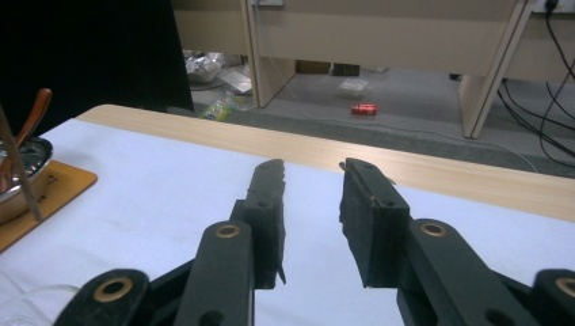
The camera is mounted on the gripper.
point (262,270)-point (330,105) closer to camera ... point (262,270)
point (518,31) distance to camera ... 1.18 m
point (91,103) or point (407,82) farther away ... point (407,82)
